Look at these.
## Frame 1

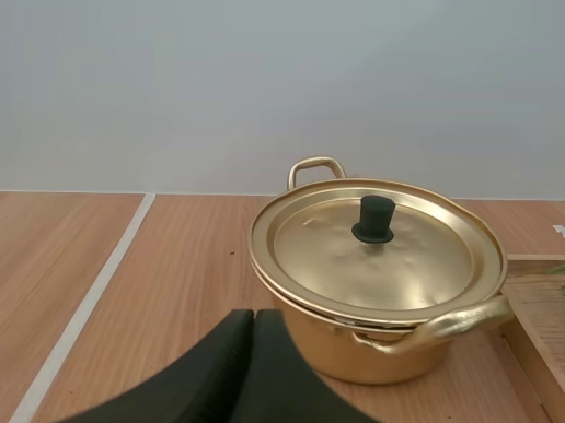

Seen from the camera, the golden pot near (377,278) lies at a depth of 10 inches.
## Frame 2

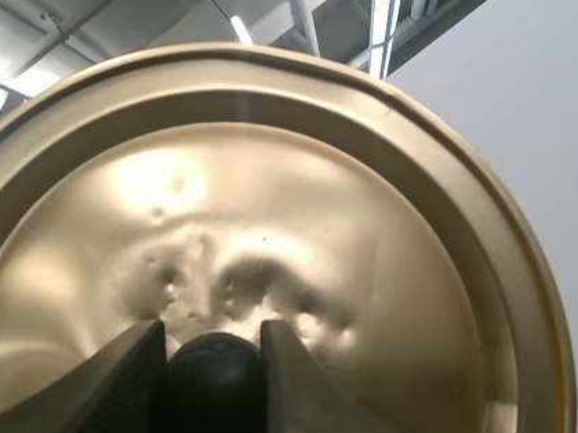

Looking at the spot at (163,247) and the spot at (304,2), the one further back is the spot at (304,2).
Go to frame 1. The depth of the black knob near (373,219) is 11 inches.
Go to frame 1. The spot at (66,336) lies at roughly 12 inches from the camera.
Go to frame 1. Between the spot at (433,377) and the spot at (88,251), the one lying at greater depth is the spot at (88,251).
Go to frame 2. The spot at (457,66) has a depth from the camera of 23 inches.
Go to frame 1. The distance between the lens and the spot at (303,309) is 9 inches.
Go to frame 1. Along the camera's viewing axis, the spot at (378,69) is 17 inches out.
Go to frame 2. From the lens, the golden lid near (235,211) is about 6 inches away.
